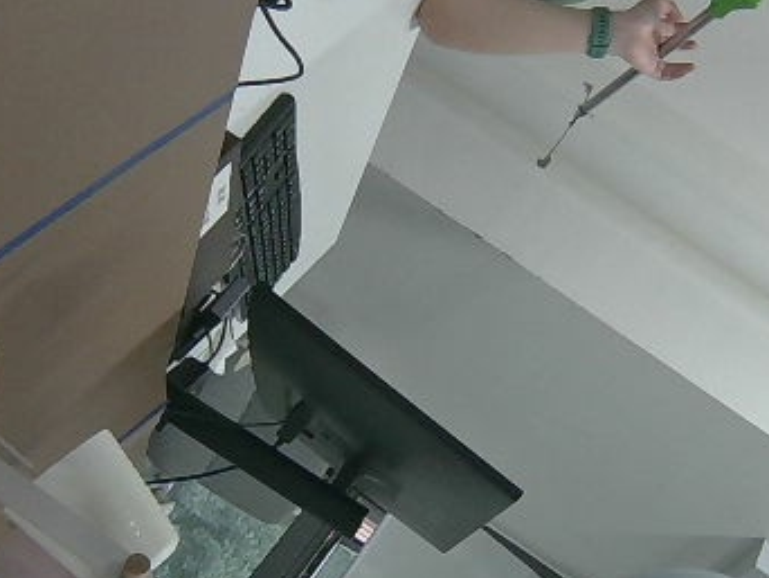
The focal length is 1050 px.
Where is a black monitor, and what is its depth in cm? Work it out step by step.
Pixel: (394, 457)
Endpoints: (247, 342), (479, 527)
Size in pixels = √((479 − 247)² + (527 − 342)²) = 297 px
Real size ≈ 31.9 cm
Distance from the camera = focal length × real size / size in pixels = 1050 × 31.9 / 297 = 112.8 cm
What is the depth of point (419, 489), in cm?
113.9
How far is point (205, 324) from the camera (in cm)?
119.7
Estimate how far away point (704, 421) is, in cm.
242.3
